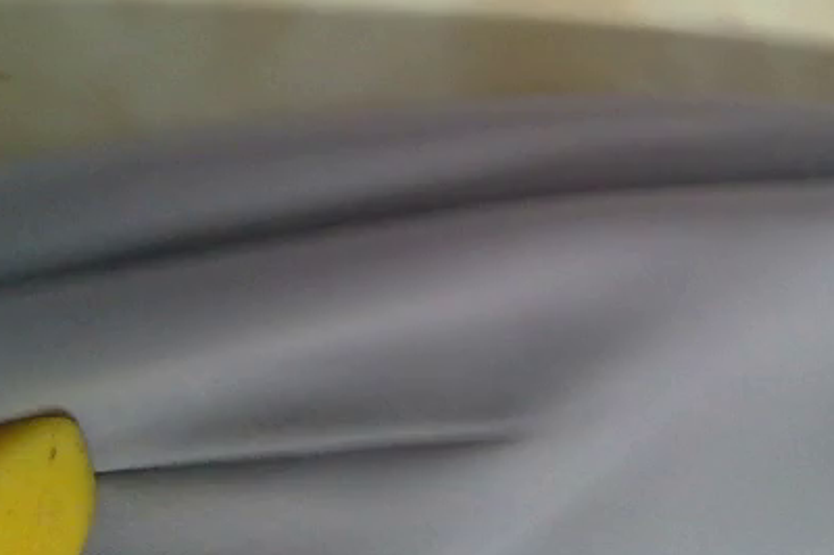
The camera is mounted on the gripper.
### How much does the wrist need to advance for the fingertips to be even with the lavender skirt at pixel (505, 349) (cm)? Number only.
3.6

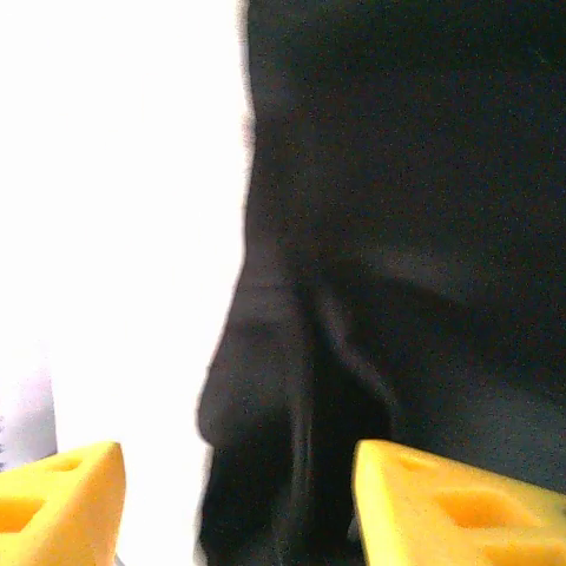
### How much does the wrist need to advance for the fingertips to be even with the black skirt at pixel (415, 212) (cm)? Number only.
8.0

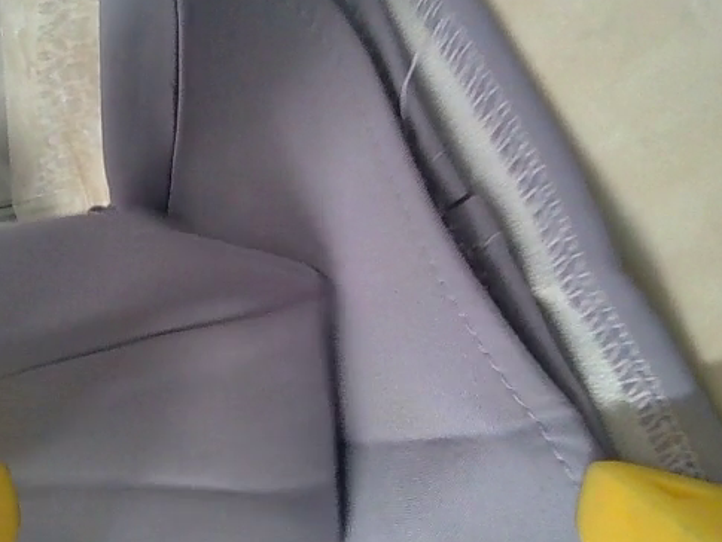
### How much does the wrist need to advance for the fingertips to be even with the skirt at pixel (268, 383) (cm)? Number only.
5.1

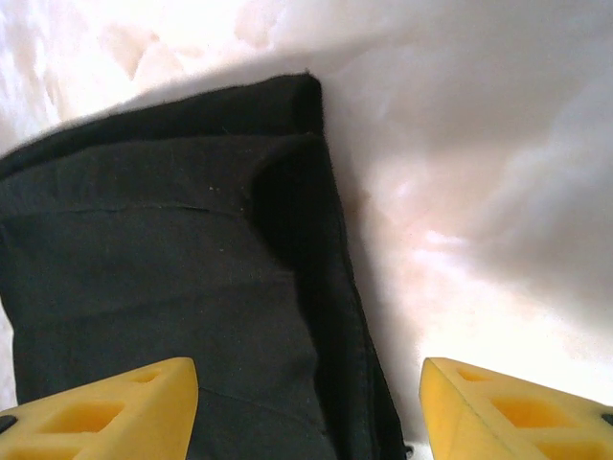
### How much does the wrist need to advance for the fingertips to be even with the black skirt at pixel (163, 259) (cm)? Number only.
9.7

